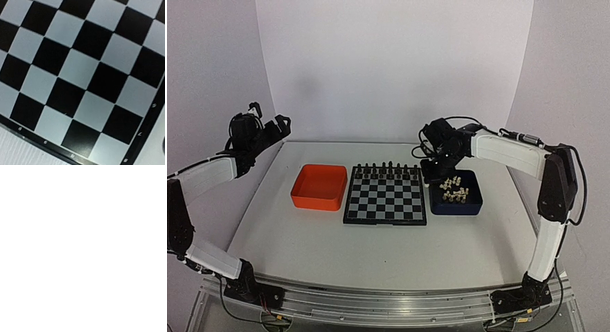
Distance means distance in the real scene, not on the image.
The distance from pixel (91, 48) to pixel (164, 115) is 10.6 cm.
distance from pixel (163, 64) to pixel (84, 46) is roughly 8.0 cm
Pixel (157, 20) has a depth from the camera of 18.7 cm.
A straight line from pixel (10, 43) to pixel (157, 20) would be 15.7 cm long.
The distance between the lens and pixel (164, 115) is 20.0 cm.
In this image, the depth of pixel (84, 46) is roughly 19.5 cm.
